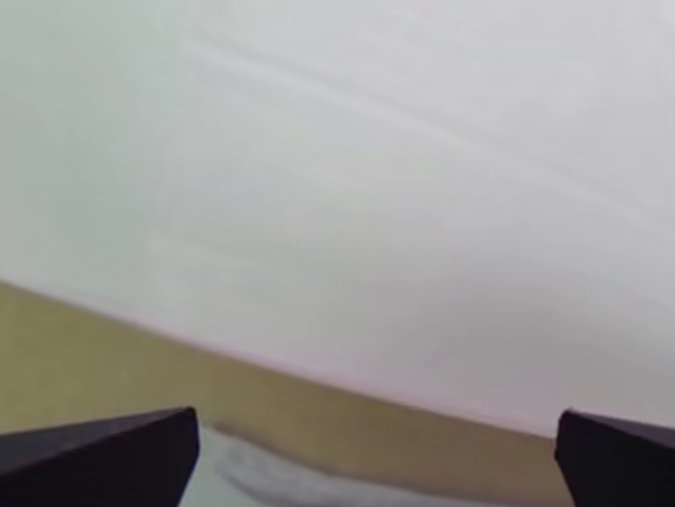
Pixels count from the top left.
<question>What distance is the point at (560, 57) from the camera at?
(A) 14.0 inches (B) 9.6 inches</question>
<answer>A</answer>
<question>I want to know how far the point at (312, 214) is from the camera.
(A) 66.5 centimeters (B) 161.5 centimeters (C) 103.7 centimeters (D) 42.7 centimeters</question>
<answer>D</answer>
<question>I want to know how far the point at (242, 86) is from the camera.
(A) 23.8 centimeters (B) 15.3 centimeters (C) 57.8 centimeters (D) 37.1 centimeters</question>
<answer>D</answer>
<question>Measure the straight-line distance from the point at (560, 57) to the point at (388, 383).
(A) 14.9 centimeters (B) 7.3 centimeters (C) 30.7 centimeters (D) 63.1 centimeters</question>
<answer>C</answer>
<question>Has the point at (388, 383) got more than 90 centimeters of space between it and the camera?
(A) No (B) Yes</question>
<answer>A</answer>
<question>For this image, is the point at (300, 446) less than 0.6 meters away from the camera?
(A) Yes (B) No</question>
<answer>A</answer>
